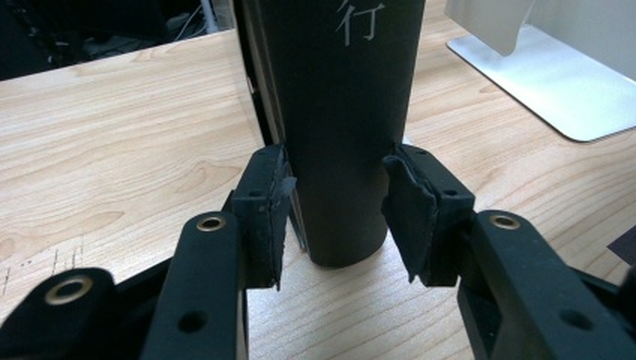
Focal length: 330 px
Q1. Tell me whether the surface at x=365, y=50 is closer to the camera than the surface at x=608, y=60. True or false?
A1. true

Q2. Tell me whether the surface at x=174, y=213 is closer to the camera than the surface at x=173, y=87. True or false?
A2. true

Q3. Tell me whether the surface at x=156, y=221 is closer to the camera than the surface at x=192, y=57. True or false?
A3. true

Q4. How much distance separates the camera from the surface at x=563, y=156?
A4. 18.2 centimetres

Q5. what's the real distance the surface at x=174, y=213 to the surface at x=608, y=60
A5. 30.6 centimetres

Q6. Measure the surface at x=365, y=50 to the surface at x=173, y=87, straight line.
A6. 21.1 centimetres

